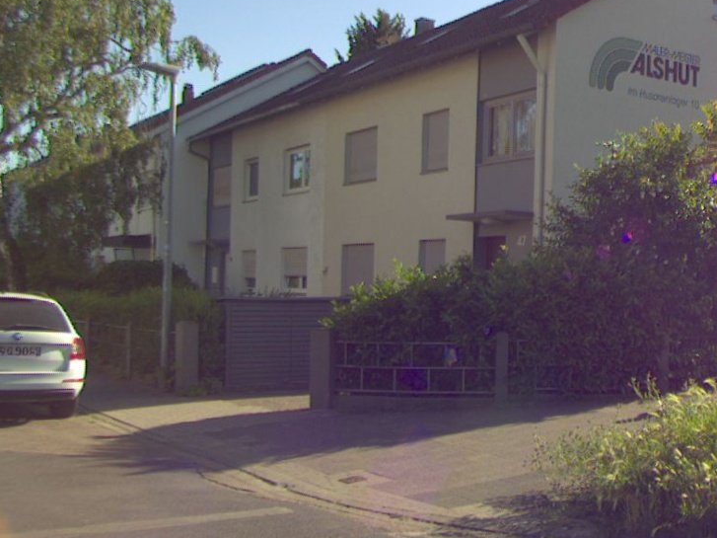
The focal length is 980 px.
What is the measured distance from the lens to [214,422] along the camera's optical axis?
460 inches

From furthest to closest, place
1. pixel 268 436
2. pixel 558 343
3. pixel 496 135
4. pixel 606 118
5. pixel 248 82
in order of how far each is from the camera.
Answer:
1. pixel 248 82
2. pixel 496 135
3. pixel 606 118
4. pixel 558 343
5. pixel 268 436

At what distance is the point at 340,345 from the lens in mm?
12577

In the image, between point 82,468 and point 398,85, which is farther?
point 398,85

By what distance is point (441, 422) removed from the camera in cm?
1067

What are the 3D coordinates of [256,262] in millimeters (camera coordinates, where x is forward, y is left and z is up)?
(30700, 2972, 207)

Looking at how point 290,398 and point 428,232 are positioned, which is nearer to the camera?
point 290,398

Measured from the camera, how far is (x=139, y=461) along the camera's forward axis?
9.15 m

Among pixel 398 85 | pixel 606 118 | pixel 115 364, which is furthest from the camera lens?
pixel 398 85

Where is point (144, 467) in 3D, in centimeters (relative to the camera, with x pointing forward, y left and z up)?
(892, 181, -166)

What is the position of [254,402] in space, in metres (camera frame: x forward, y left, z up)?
(13.38, 1.33, -1.70)

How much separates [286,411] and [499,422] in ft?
9.78

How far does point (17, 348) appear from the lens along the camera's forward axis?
38.0 feet

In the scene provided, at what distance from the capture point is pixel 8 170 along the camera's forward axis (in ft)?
80.5

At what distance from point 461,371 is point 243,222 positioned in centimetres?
2033

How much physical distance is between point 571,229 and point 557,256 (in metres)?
1.89

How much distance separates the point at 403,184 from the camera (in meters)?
22.8

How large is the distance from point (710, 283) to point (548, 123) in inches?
249

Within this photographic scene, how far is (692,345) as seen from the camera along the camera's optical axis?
12.6 m

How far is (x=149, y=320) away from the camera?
16156mm

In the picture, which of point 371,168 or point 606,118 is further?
point 371,168

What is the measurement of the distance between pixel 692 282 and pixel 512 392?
2925 mm

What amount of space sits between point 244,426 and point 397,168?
41.5 feet
